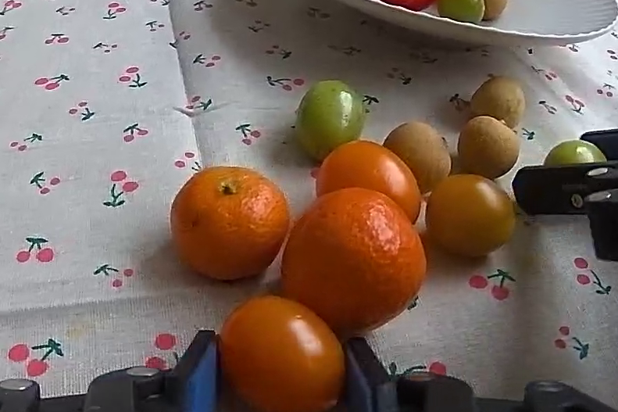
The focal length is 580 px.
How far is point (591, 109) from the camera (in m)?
0.28
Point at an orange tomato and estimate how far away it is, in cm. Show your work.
Position in the image: (283, 359)
Edge pixels: (233, 311), (330, 408)
Span in pixels = sqrt((330 - 233)**2 + (408 - 311)**2) = 137 px
Real span ~ 3.5 cm
Depth = focal length * real span / span in pixels = 580 * 3.5 / 137 = 14.8 cm
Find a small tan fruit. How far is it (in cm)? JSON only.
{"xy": [487, 141], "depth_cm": 21.7}
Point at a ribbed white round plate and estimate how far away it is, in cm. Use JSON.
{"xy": [561, 3], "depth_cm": 30.6}
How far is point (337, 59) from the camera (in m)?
0.29
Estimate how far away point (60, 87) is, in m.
0.26
